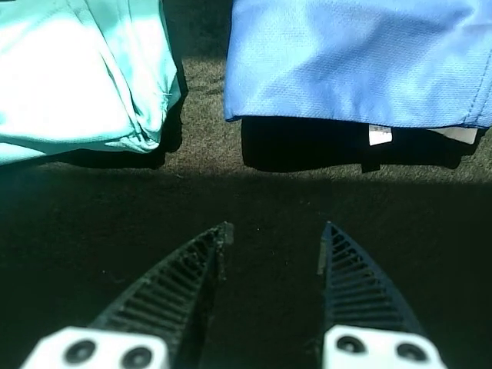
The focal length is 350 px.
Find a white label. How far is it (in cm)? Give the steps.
Position in the image: (378, 135)
Edges: (368, 135), (392, 135)
Span in the image = 392 - 368 = 24 px
Physical span ~ 1.5 cm
Distance = focal length * physical span / span in the image = 350 * 1.5 / 24 = 21.9 cm
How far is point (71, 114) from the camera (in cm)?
21.5
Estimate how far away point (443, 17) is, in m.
0.19
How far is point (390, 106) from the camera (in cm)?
20.1
